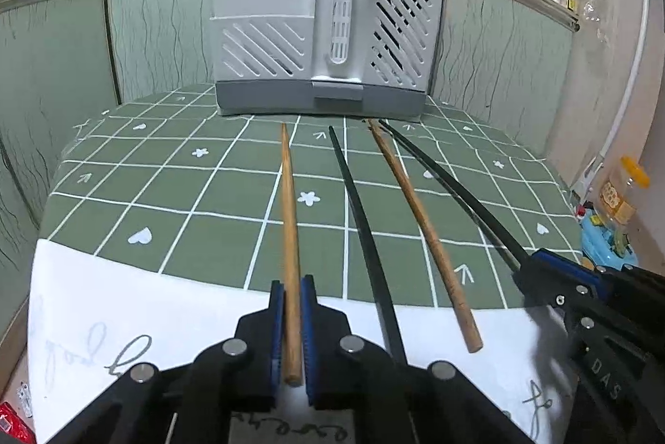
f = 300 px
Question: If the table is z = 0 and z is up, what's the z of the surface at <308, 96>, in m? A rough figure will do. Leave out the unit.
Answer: 0.02

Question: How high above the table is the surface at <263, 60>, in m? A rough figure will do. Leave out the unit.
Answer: 0.06

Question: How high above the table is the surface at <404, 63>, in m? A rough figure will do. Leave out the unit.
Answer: 0.07

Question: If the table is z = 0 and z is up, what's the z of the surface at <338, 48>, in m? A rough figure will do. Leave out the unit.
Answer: 0.08

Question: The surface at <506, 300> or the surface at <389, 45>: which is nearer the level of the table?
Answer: surface at <506, 300>

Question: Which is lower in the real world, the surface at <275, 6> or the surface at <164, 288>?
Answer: surface at <164, 288>

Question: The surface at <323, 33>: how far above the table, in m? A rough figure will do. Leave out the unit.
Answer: 0.09

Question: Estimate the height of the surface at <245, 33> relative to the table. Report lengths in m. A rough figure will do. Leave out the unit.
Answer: 0.09

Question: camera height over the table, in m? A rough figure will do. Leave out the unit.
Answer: 0.12

